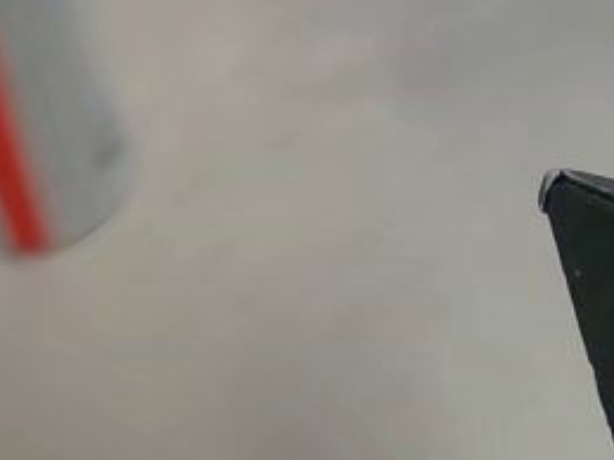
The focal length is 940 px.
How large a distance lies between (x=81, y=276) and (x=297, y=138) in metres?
0.06

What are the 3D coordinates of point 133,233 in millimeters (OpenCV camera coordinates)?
(-41, 1, 217)

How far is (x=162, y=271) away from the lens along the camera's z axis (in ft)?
0.69

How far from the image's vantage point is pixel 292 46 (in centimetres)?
25.4

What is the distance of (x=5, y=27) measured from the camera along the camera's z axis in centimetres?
17.6

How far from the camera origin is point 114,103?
9.31 inches

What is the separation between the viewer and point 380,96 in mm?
243

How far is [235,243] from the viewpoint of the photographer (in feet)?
0.71

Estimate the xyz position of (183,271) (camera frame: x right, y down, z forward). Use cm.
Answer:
(-2.8, 0.9, 21.0)

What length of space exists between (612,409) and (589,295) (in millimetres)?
12

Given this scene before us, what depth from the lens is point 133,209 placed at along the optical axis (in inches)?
8.72

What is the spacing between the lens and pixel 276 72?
0.816 feet

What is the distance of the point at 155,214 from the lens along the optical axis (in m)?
0.22

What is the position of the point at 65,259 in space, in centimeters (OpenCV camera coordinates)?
(-5.6, 0.7, 21.3)

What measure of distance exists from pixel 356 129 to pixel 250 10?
0.174 ft
